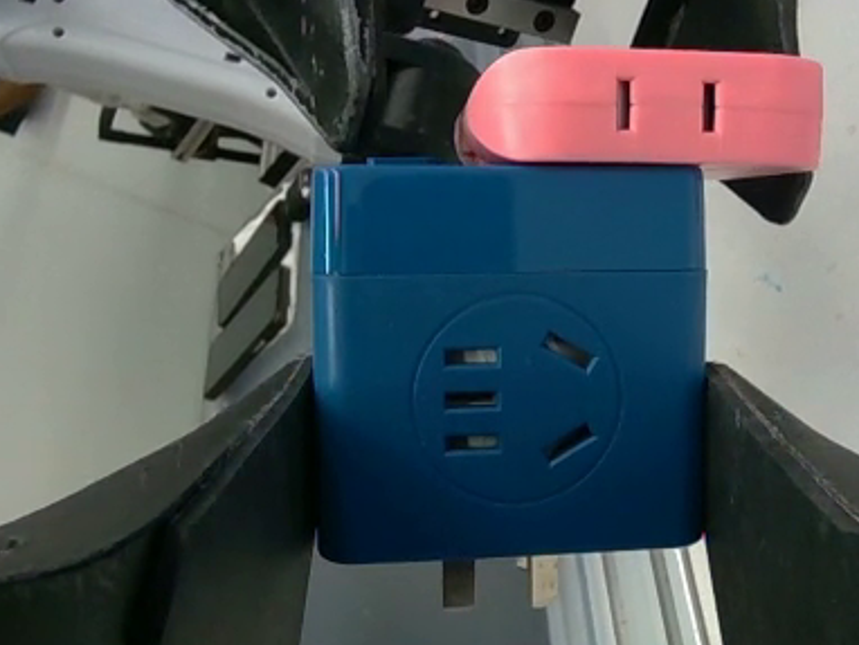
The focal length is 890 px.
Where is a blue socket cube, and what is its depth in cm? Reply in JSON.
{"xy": [509, 396], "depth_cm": 12.8}
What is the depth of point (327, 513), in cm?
12.9
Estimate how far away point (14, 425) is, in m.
2.34
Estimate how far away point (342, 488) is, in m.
0.13
